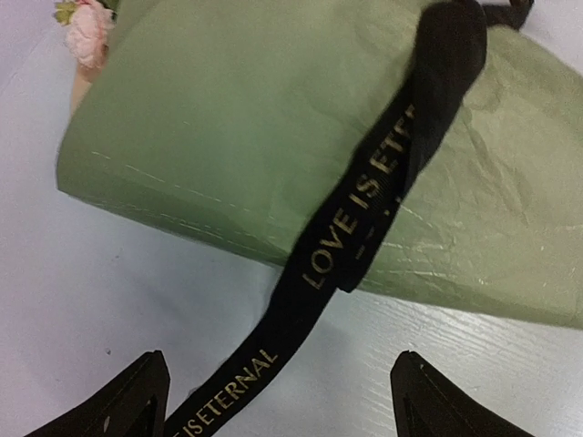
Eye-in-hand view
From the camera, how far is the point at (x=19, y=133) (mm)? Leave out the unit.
237

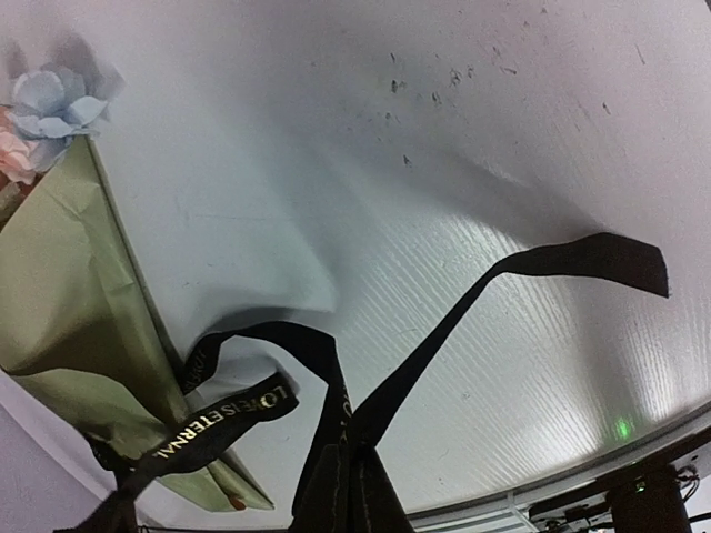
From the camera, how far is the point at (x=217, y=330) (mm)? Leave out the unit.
245

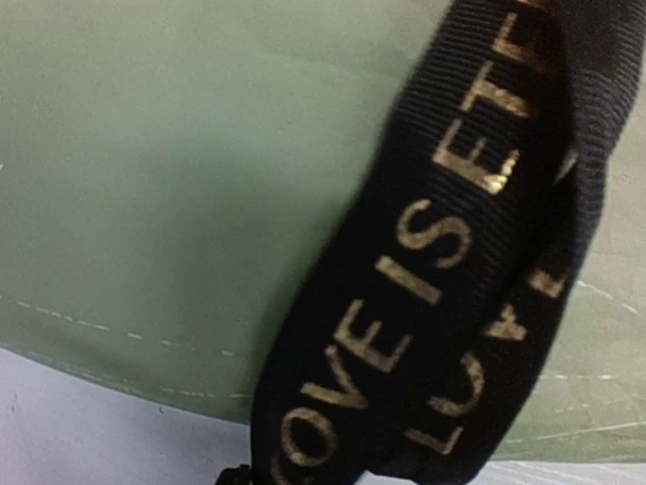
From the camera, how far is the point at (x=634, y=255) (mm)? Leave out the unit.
63

